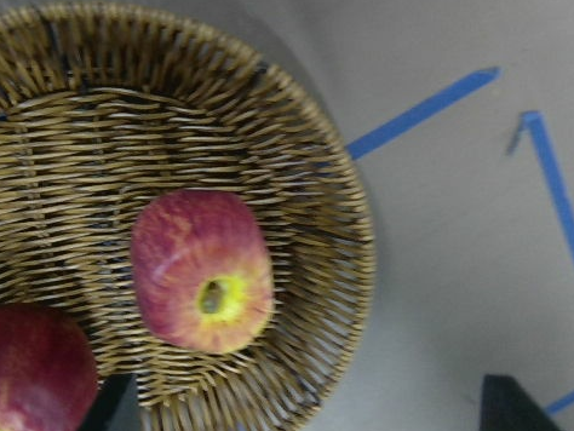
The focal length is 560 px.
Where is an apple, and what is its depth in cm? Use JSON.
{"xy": [200, 253], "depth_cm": 22.4}
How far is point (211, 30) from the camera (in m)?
0.228
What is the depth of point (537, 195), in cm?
32.8
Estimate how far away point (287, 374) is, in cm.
30.6
